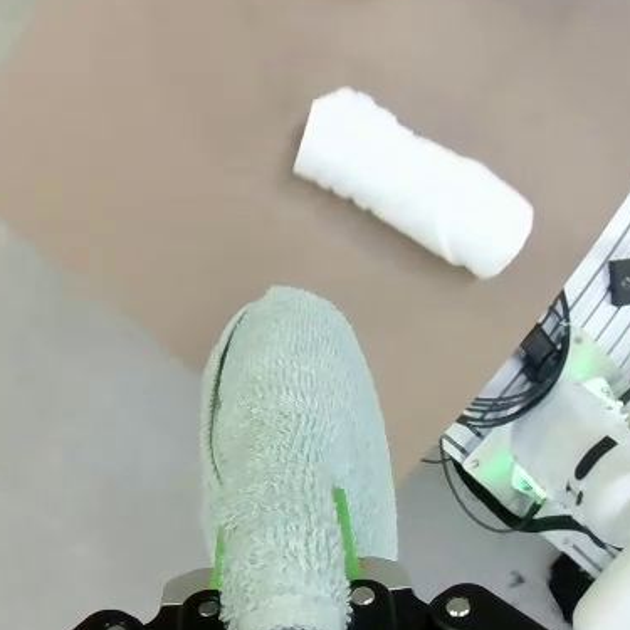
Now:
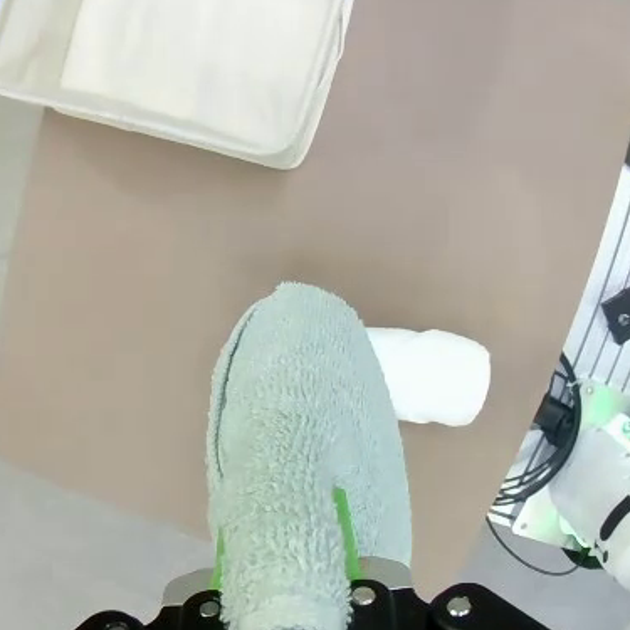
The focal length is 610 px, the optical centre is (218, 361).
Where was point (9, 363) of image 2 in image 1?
[14, 79]
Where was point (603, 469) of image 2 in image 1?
[579, 417]
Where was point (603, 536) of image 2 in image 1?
[579, 476]
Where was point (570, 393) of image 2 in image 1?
[561, 334]
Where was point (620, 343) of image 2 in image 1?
[617, 306]
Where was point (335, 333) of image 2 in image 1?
moved
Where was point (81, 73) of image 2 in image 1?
out of view
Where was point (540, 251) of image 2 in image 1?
[589, 153]
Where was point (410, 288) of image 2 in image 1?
[463, 134]
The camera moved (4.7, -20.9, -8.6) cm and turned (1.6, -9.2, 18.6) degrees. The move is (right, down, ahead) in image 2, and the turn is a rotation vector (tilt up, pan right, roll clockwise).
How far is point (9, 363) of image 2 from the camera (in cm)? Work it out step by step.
Match in image 1: (14, 79)
Lens distortion: too large to triangulate
Estimated depth: about 68.2 cm
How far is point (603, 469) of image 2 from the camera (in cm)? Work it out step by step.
Match in image 1: (579, 417)
Lens distortion: too large to triangulate
Estimated depth: about 63.1 cm
